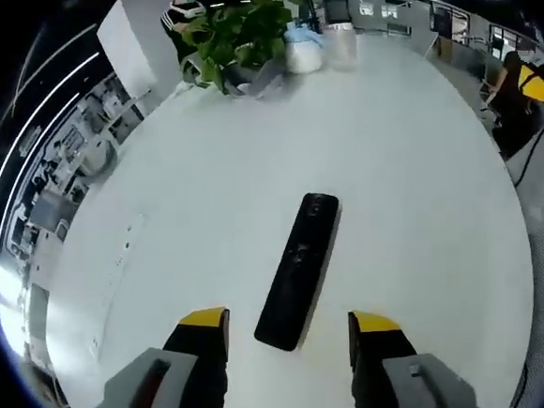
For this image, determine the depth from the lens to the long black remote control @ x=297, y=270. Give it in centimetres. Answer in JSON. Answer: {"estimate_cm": 16.9}
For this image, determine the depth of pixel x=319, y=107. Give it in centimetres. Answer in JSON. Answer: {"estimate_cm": 29.8}
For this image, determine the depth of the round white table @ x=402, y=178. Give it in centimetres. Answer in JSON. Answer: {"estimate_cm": 18.8}
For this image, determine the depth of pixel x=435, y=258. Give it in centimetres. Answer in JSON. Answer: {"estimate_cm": 13.6}
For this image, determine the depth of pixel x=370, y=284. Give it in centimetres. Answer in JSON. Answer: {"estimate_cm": 14.8}
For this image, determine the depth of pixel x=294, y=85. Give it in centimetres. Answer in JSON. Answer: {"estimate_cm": 39.2}
